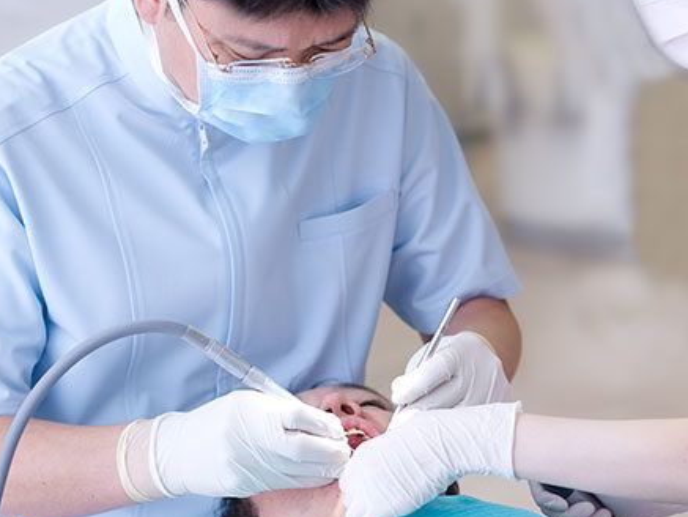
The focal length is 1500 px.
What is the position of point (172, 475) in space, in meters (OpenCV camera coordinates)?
(-0.16, 0.20, 1.41)

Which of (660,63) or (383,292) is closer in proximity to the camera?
(383,292)

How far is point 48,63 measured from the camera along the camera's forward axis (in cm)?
154

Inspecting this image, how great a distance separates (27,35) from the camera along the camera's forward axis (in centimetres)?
308

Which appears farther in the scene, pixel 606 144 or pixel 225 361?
pixel 606 144

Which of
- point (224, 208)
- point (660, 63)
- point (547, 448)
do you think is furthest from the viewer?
point (660, 63)

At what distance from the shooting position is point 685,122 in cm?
418

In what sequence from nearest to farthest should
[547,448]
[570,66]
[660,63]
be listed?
1. [547,448]
2. [660,63]
3. [570,66]

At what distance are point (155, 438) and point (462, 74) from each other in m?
4.38

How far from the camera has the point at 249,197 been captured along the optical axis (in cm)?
159

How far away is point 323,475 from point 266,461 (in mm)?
75

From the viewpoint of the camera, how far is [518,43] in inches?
225

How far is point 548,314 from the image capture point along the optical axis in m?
3.95

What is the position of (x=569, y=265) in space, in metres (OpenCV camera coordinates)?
(0.67, 0.02, 4.43)

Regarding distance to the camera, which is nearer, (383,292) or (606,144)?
(383,292)

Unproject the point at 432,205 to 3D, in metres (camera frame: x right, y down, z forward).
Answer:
(0.10, -0.06, 1.74)

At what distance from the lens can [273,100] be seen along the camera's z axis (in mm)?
1467

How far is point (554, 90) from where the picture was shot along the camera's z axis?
18.0 feet

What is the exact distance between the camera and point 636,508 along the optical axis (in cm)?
156

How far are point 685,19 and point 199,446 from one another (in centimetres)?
60

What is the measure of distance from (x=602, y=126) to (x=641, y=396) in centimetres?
168

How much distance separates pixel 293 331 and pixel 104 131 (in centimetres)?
31

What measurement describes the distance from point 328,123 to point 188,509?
45cm
